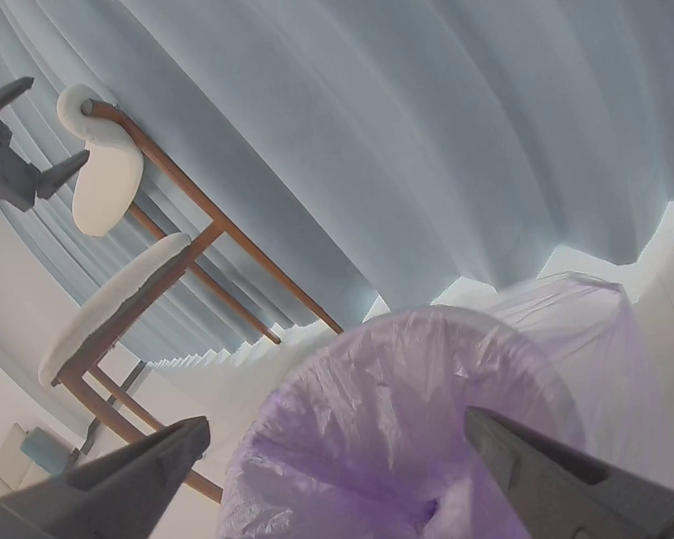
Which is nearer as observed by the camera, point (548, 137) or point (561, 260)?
point (548, 137)

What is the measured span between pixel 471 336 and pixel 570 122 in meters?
0.293

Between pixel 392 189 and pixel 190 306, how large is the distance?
0.832 m

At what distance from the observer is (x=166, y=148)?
0.466 m

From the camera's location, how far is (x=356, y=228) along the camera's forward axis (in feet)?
1.501

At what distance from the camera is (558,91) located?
8.82 inches

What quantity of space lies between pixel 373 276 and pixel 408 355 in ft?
1.030

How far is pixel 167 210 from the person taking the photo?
65.8 centimetres

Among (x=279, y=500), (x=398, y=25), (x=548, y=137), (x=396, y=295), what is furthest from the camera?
(x=396, y=295)

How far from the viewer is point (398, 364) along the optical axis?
18.7 cm

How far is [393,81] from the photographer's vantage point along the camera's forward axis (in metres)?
0.258

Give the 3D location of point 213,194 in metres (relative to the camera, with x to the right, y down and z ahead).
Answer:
(-0.238, -0.145, 0.510)

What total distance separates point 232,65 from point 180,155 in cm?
20.9

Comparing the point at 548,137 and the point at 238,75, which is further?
the point at 238,75

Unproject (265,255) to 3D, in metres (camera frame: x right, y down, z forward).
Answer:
(-0.143, -0.028, 0.552)

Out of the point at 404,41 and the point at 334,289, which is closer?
the point at 404,41

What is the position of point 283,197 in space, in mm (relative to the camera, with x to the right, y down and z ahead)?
(-107, -145, 555)

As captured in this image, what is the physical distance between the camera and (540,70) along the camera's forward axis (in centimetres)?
22.5

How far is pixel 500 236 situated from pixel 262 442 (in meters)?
0.351

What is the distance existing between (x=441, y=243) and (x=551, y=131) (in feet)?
0.847

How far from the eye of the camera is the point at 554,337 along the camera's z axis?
315mm

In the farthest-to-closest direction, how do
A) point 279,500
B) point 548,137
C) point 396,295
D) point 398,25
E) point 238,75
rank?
1. point 396,295
2. point 238,75
3. point 548,137
4. point 398,25
5. point 279,500

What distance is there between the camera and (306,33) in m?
0.322
